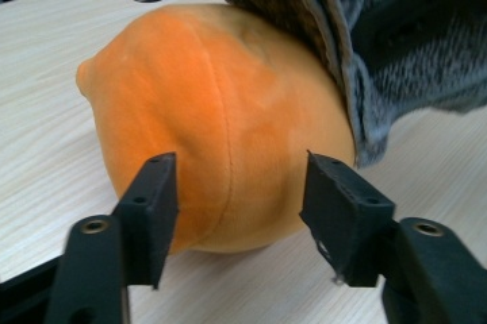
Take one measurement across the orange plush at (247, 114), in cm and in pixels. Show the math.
Real size ≈ 10.4 cm
Endpoints: (106, 163), (334, 85)
Apparent size = sqrt((334 - 106)^2 + (163 - 85)^2) = 241 px
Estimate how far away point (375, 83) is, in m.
0.13
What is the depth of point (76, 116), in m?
0.24
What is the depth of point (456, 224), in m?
0.18
